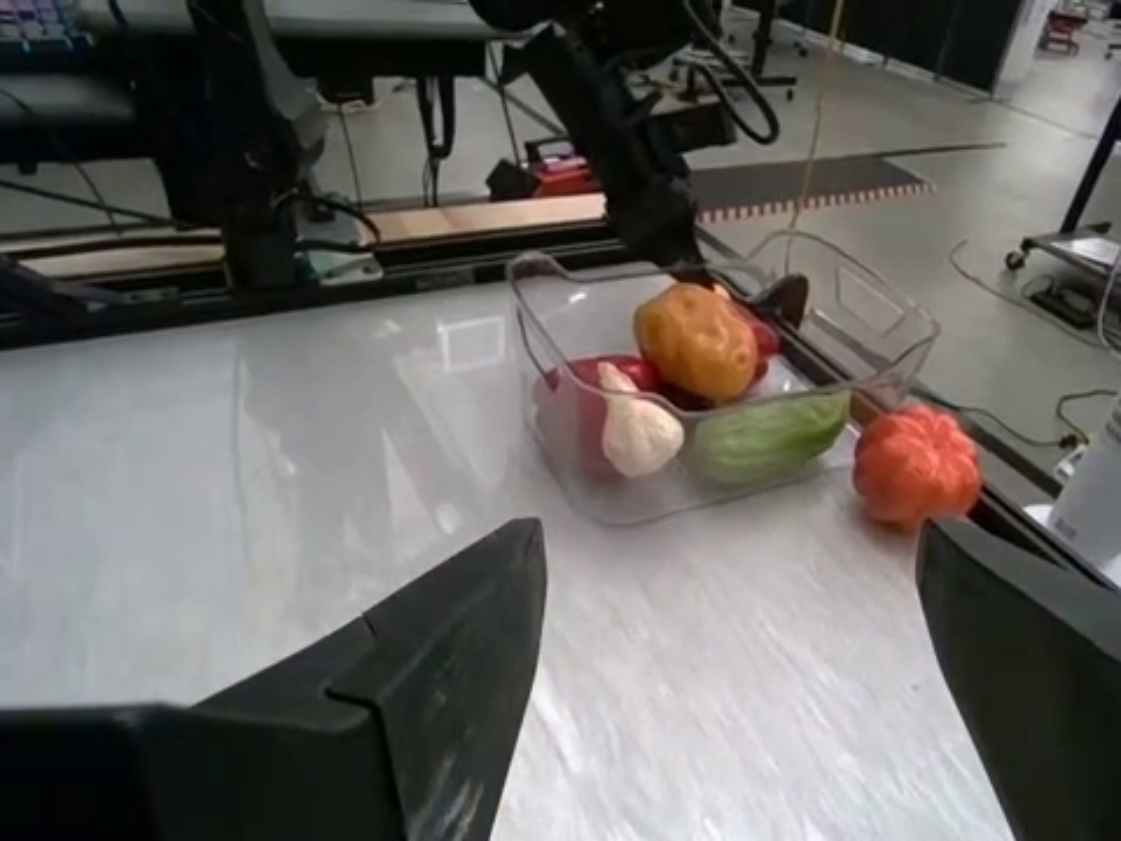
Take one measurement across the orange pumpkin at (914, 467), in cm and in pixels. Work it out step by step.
True size ≈ 8.2 cm
Edges: (853, 485), (974, 450)
Apparent size = √((974 − 853)² + (485 − 450)²) = 126 px
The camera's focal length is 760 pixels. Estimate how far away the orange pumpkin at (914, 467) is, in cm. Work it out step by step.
Distance = focal length × true size ÷ apparent size = 760 × 8.2 ÷ 126 = 49.5 cm
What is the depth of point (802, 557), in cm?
46.6
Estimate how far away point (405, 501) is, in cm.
46.8
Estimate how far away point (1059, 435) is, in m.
2.34
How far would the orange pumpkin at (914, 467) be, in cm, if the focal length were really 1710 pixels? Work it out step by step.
Distance = focal length × true size ÷ apparent size = 1710 × 8.2 ÷ 126 = 111.3 cm
